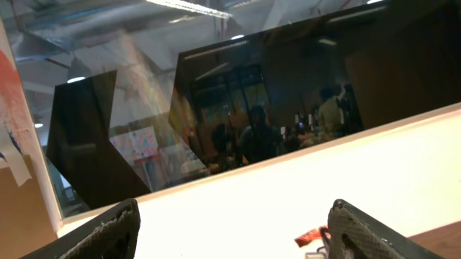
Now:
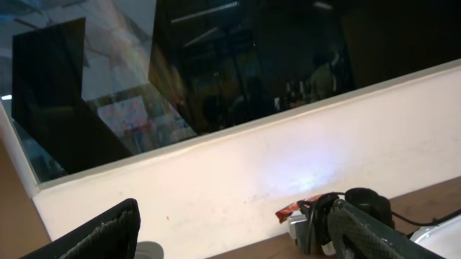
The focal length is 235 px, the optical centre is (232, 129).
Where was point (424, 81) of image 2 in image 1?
[425, 124]
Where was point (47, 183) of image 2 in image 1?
[70, 218]
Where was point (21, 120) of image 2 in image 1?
[54, 158]
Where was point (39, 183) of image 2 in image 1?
[63, 217]
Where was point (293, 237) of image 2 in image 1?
out of view
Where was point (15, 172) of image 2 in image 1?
[44, 207]
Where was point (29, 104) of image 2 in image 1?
[62, 144]
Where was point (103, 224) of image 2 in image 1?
on the gripper
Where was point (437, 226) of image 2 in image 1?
out of view
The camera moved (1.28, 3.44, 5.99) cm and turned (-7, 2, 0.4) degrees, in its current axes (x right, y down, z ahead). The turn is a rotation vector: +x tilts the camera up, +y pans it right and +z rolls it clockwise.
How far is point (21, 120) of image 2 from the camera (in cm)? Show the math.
Match in image 1: (54, 158)
Lens distortion: small
Without the rotation = (54, 158) rotated by (7, -2, -0.4) degrees = (42, 131)
Disparity in x = 42 - 21 = 21 px
Pixels from centre = 42 - 232 = -190 px
Depth = (focal length * move right - pixels from centre * move ahead) / disparity = (235 * 1.28 - (-190) * 5.99) / 21 = (300.8 - (-1138.1)) / 21 = 1438.9 / 21 = 68.5 cm
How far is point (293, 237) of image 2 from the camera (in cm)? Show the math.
Match in image 1: out of view, so can't triangulate
Depth by eye: about 49.1 cm
